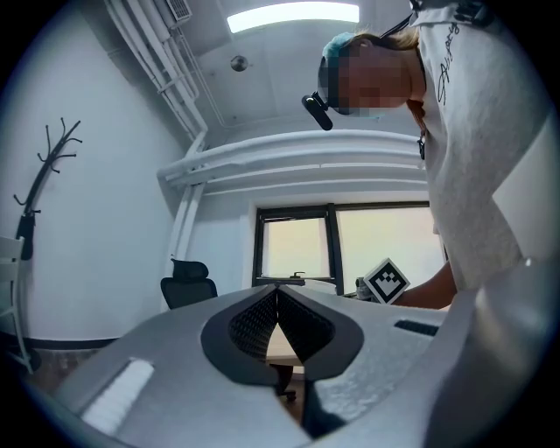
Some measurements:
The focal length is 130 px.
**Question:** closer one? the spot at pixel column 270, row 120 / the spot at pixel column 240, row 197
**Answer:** The spot at pixel column 240, row 197

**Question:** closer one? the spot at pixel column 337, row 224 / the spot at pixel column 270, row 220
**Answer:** The spot at pixel column 337, row 224

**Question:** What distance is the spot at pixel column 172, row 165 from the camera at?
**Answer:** 122 centimetres

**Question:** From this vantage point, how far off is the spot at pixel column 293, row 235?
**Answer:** 156 centimetres

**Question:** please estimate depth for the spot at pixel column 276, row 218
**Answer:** 162 centimetres

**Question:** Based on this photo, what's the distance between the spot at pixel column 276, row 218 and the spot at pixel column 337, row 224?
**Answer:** 71 centimetres

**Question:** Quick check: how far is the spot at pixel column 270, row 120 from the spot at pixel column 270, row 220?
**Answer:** 153 centimetres

